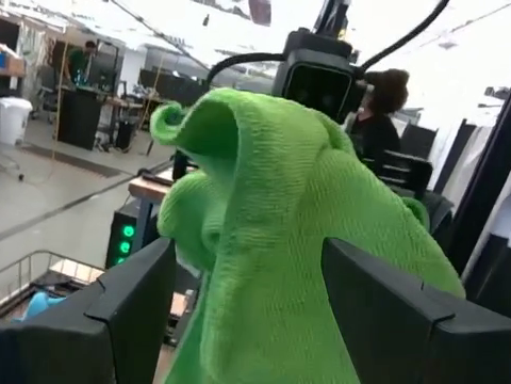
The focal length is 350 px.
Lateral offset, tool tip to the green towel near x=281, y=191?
right by 1.5 cm
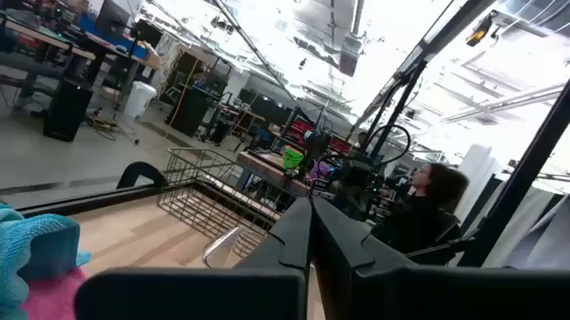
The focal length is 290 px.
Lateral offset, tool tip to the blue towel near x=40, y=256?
left by 23.5 cm
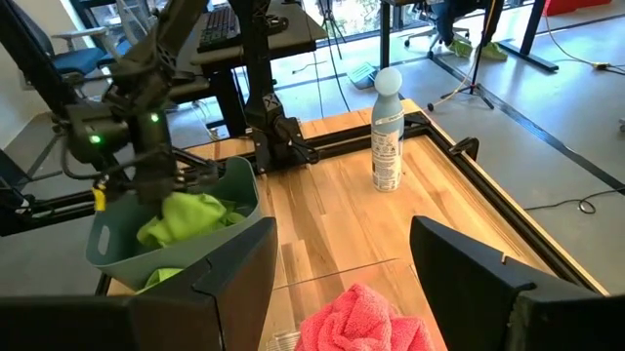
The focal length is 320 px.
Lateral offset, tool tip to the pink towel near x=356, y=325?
right by 3.5 cm
